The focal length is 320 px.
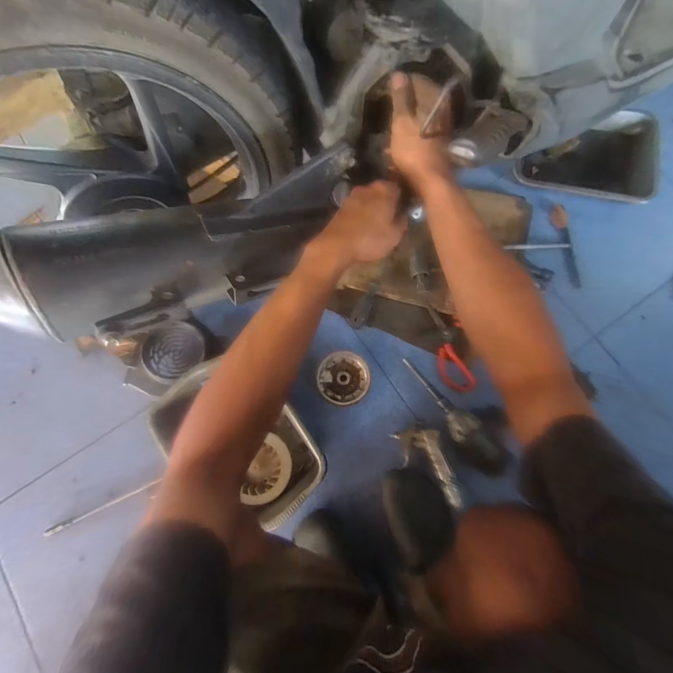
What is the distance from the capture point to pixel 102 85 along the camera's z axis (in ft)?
1.25

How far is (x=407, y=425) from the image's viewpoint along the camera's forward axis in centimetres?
63.5

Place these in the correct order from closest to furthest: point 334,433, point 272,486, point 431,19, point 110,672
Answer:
point 110,672
point 431,19
point 272,486
point 334,433

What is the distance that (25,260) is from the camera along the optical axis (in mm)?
266

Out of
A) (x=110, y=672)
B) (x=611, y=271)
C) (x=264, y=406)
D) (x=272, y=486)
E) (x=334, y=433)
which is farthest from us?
(x=611, y=271)

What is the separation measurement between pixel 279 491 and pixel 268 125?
1.849 ft

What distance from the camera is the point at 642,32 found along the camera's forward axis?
439 mm

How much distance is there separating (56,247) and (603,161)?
1.06 metres

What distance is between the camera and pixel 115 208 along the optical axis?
15.16 inches

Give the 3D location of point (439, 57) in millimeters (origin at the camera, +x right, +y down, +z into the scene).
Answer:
(110, -299, 347)

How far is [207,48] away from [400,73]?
0.649 ft

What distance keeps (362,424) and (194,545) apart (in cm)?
45.8

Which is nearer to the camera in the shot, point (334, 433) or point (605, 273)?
point (334, 433)

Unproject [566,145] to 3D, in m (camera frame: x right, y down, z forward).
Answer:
(0.549, -0.456, 0.773)

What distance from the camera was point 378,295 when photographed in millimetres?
669

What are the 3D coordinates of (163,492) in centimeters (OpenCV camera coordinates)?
(-13.4, 12.1, 24.8)

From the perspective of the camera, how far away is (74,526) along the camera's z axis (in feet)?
2.06

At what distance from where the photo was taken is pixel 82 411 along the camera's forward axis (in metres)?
0.67

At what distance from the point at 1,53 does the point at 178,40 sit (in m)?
0.13

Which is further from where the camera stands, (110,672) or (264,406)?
(264,406)

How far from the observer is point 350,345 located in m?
0.68

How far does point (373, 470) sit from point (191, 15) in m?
0.67

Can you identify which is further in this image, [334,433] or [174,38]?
[334,433]
